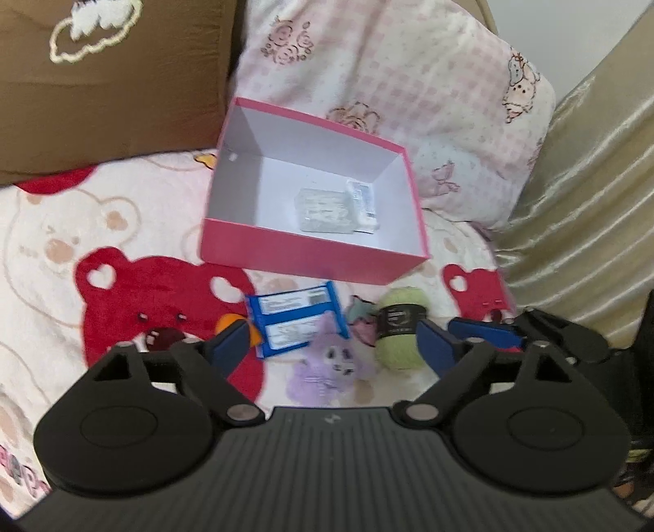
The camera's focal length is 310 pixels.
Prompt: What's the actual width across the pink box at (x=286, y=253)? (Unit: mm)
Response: Around 325 mm, I'd say.

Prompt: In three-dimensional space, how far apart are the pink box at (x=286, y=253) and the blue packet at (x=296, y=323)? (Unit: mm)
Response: 94 mm or so.

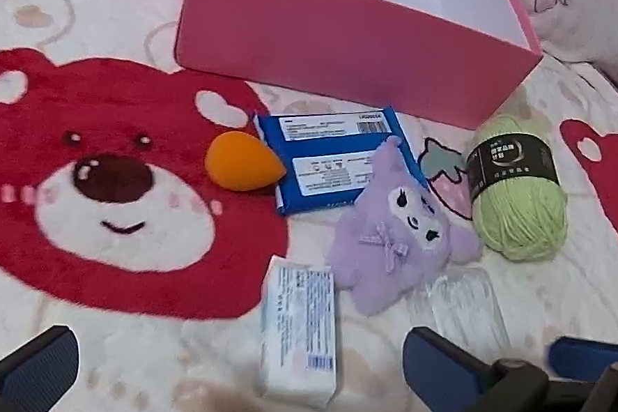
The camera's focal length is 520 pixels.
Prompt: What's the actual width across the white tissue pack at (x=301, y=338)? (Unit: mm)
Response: Around 49 mm, I'd say.

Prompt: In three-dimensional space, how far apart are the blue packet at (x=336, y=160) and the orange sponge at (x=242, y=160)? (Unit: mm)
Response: 80 mm or so.

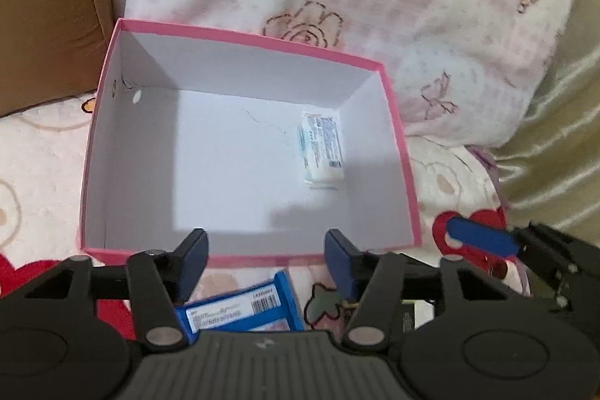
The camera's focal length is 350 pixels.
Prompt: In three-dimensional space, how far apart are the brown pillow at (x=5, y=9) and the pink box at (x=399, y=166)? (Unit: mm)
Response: 424 mm or so.

